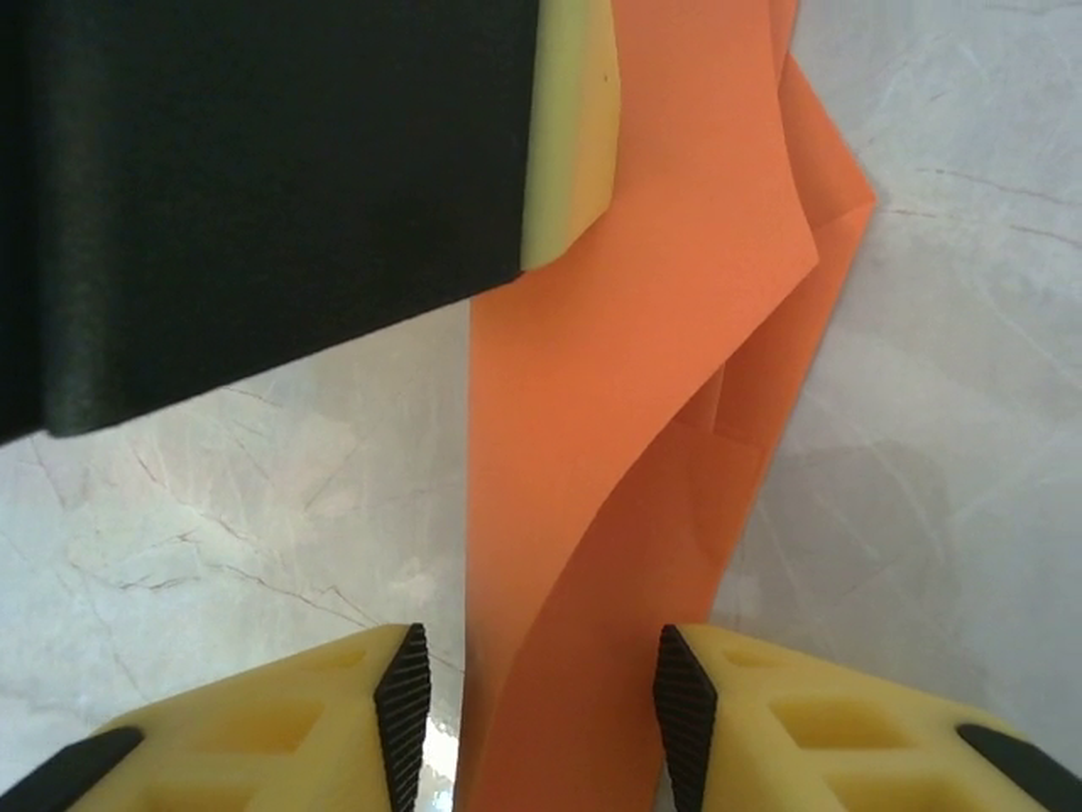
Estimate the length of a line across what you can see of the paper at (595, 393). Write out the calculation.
Physical span ~ 4.7 cm
Edge pixels: (472, 347), (768, 458)
Span in the image = sqrt((768 - 472)**2 + (458 - 347)**2) = 316 px
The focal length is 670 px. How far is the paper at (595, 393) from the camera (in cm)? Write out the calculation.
Depth = focal length * physical span / span in the image = 670 * 4.7 / 316 = 10.0 cm
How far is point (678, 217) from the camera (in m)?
0.09
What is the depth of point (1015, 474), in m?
0.08
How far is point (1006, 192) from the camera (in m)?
0.09
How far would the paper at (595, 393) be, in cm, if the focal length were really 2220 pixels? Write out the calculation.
Depth = focal length * physical span / span in the image = 2220 * 4.7 / 316 = 33.0 cm
